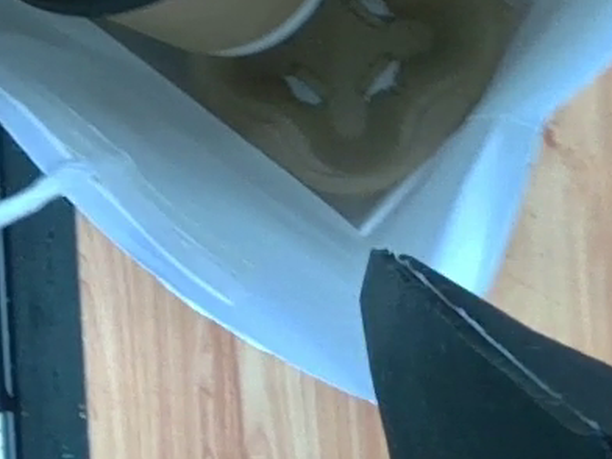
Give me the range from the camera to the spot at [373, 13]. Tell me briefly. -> Its depth is about 378 millimeters.
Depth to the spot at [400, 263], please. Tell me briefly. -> Its depth is about 140 millimeters.
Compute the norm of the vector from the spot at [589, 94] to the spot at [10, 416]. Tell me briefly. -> Somewhere around 293 millimeters.
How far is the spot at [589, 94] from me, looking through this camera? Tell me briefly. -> The camera is 457 millimeters from the spot at [589, 94].
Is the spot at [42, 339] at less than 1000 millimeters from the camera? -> yep
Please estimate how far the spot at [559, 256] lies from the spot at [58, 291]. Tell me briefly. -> My estimate is 221 millimeters.
